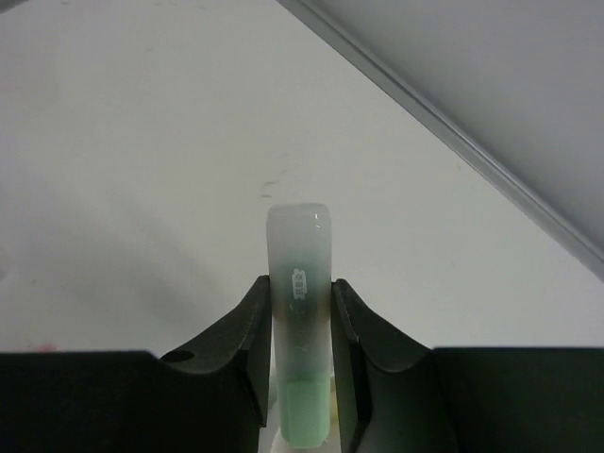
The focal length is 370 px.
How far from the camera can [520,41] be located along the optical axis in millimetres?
418

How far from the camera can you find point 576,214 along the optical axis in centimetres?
52.3

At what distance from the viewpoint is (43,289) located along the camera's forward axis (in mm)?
337

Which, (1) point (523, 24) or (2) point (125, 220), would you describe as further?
(1) point (523, 24)

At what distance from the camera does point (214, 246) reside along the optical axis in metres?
0.386

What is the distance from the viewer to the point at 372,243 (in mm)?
430

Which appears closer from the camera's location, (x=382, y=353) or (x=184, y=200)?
(x=382, y=353)

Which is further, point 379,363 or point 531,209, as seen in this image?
point 531,209

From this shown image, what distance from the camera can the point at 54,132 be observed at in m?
0.383

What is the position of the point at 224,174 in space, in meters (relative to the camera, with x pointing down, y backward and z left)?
(-0.064, -0.414, 0.094)

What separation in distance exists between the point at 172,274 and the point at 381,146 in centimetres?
29.5

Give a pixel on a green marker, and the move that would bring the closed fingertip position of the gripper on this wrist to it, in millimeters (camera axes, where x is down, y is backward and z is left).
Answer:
[300, 247], offset (-15, 7, 0)

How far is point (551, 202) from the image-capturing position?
53.0 centimetres

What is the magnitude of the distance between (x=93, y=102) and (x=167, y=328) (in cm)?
26.1

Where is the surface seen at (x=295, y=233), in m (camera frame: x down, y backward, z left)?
(0.001, -0.141, 0.005)

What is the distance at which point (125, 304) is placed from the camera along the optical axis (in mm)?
349

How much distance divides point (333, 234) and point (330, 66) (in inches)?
9.39

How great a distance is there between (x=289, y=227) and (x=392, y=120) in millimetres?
402
